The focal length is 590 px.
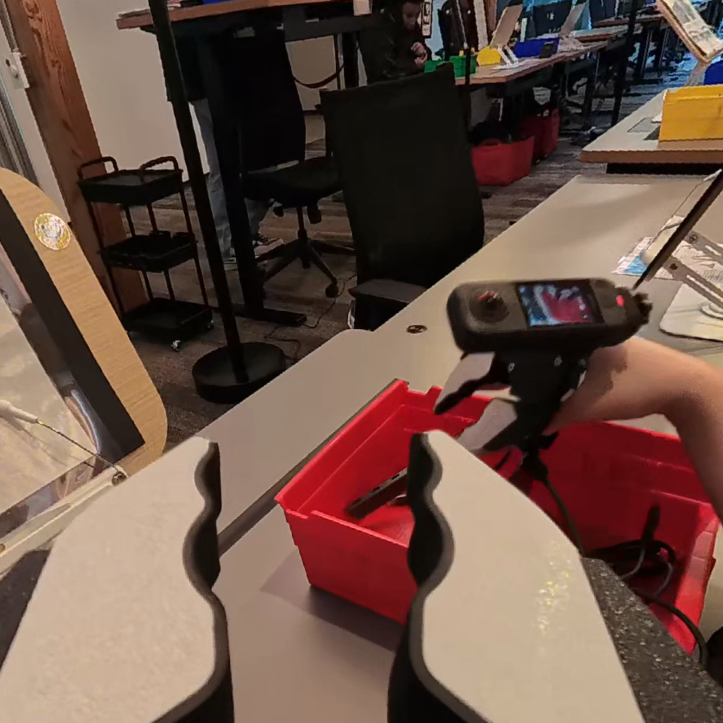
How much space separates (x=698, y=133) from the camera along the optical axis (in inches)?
73.63

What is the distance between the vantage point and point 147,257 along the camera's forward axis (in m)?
2.544

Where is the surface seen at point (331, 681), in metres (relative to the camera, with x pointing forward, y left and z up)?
(0.400, 0.023, -0.241)

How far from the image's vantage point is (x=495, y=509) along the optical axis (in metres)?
0.101

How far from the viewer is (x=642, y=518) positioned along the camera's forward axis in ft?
1.633

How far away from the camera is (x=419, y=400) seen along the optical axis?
601 mm

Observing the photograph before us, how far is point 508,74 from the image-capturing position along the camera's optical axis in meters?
4.093

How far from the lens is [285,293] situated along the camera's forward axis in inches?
126.89

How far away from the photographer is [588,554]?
0.485 m

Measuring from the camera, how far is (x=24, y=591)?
0.076 m

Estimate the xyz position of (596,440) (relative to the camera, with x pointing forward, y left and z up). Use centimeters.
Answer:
(51.0, -19.6, -7.5)
